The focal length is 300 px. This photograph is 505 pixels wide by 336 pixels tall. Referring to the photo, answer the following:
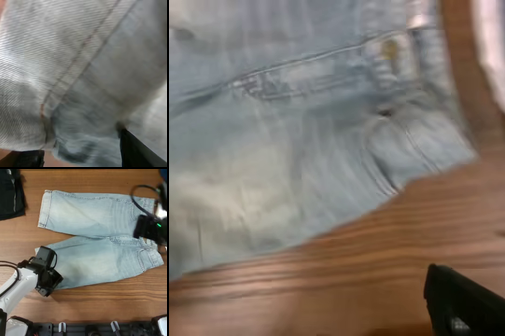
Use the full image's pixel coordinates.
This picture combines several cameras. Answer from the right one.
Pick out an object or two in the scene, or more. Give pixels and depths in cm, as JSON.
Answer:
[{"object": "shorts", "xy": [236, 160], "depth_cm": 35.2}]

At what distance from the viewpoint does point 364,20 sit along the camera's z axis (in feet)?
1.030

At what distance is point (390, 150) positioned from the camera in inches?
11.69

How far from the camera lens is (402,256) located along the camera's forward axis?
1.215 ft

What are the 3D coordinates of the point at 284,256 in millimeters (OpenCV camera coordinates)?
(-67, 111, 377)

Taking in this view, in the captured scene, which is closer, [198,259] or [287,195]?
[287,195]

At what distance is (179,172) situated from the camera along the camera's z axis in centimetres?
35.9

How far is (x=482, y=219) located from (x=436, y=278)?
0.962 ft

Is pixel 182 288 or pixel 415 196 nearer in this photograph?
pixel 415 196

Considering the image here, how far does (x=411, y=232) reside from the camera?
0.363 metres

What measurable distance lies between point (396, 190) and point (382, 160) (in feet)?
0.158

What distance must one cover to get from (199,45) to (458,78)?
0.926ft

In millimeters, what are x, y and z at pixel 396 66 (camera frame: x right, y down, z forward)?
(60, -105, 323)

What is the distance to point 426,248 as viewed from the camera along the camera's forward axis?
1.203ft

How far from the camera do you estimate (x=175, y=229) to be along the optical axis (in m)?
0.375

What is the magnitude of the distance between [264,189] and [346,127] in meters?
0.123

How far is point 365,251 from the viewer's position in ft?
1.218

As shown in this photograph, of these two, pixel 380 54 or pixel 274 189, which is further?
pixel 274 189
